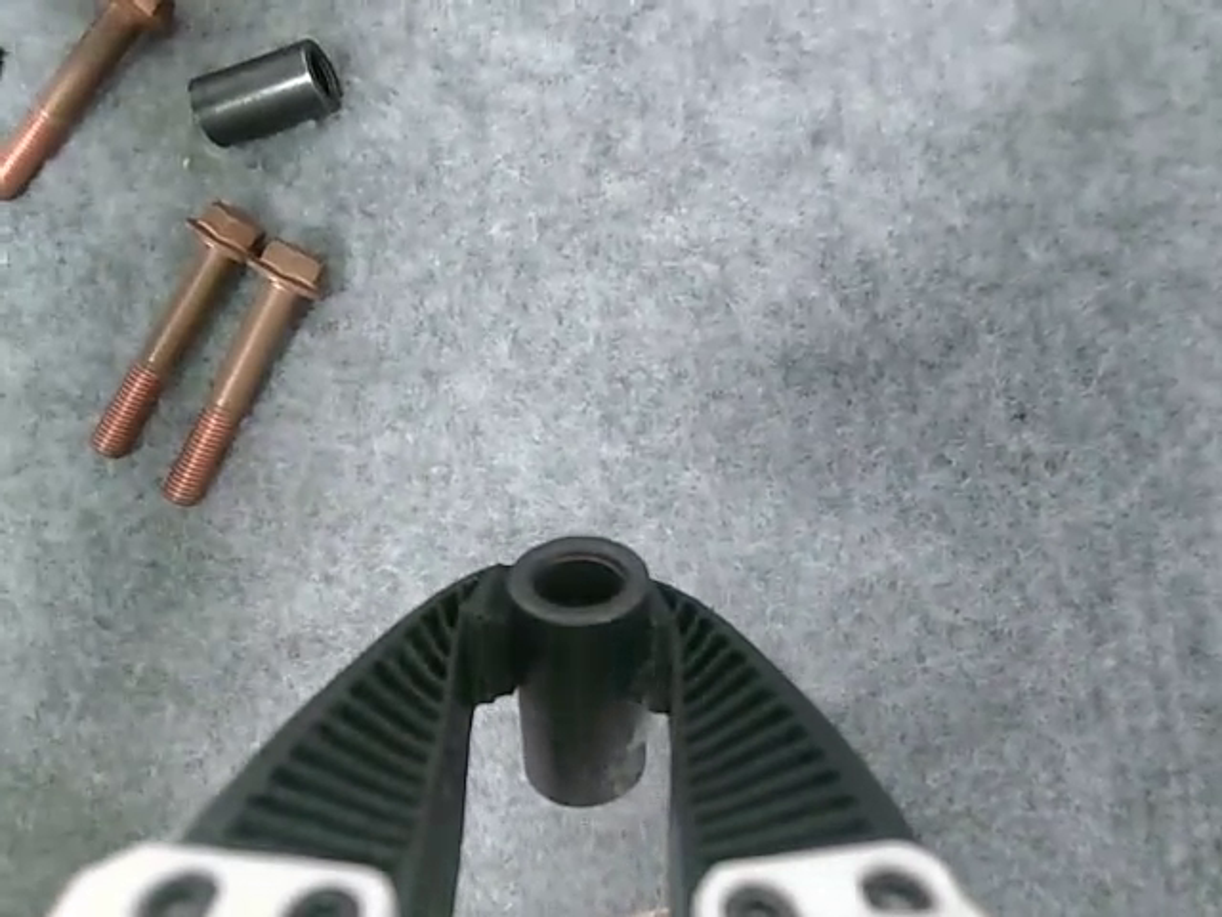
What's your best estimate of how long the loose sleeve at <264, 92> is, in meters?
0.038
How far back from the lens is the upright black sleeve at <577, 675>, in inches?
4.6
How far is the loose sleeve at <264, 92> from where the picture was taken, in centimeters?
21.8
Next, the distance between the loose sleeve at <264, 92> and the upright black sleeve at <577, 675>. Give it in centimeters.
18.0
